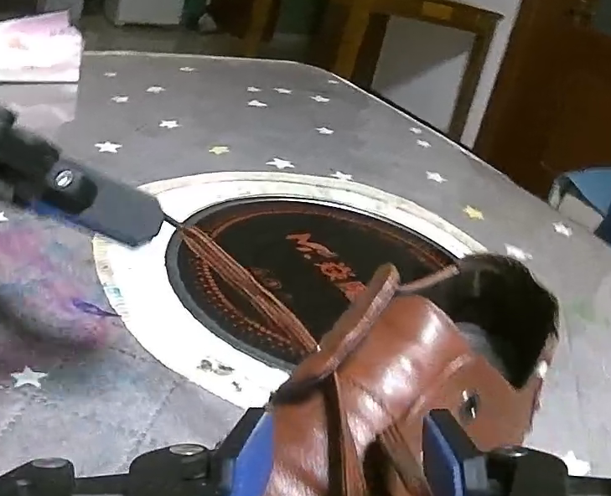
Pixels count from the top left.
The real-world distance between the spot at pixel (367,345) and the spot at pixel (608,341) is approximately 30 centimetres.
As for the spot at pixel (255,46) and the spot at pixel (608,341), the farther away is the spot at pixel (255,46).
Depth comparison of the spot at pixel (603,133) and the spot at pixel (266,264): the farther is the spot at pixel (603,133).
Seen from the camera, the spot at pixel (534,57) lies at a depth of 251 centimetres.
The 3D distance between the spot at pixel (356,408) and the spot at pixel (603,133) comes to 256 centimetres.
